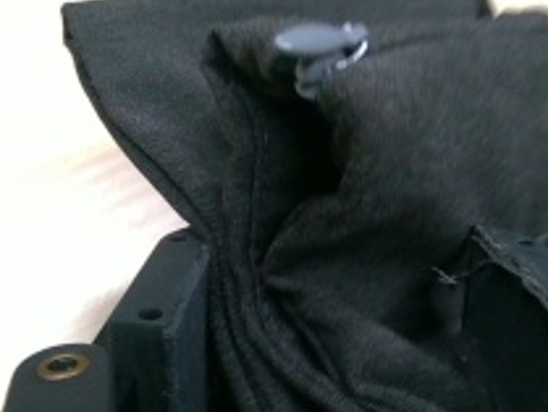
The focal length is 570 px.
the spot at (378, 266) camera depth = 11.4 cm
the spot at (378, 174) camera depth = 10.3 cm
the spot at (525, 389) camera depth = 8.2 cm
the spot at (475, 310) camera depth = 10.4 cm
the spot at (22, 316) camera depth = 13.6 cm
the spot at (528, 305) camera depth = 8.1 cm
